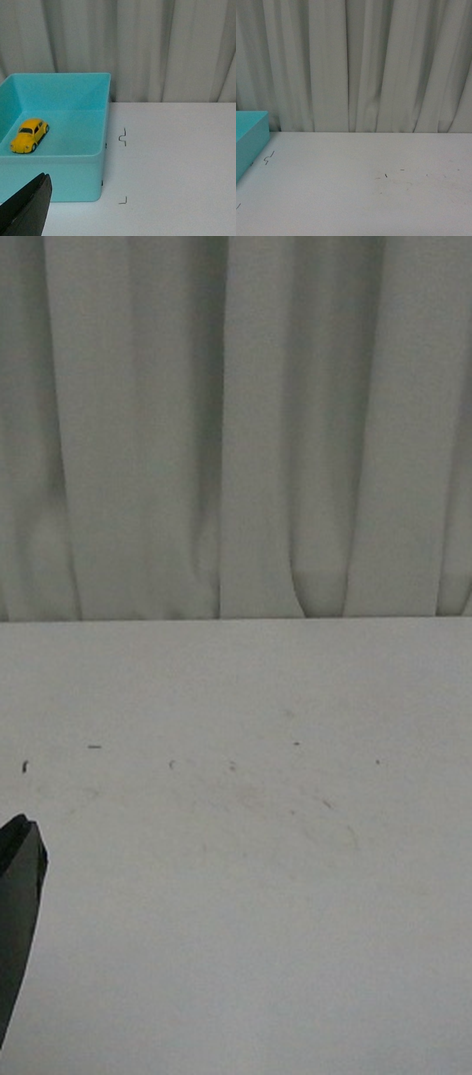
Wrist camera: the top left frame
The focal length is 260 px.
Must the end effector translate rightward to align with the smooth turquoise bin at column 83, row 169? (Y/N)
N

Are my finger tips less than 20cm off from the glossy yellow beetle toy at column 28, row 136? (Y/N)
N

How far does the TCP still need to travel forward to reach the level of the smooth turquoise bin at column 83, row 169 (centimeters)?
20.1

